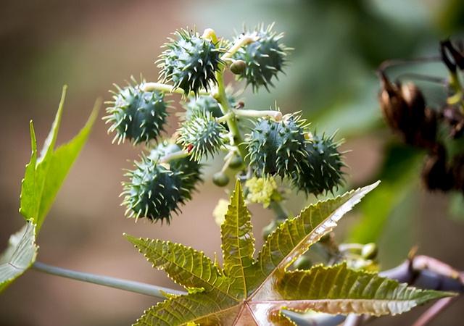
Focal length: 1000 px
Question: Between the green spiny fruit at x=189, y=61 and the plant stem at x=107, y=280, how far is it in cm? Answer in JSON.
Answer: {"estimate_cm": 8.6}

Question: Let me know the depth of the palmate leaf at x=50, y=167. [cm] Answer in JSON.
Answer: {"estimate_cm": 39.4}

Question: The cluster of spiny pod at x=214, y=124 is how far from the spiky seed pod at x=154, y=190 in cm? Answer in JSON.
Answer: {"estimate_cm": 3.3}

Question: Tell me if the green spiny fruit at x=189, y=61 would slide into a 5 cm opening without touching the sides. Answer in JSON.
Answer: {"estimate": true}

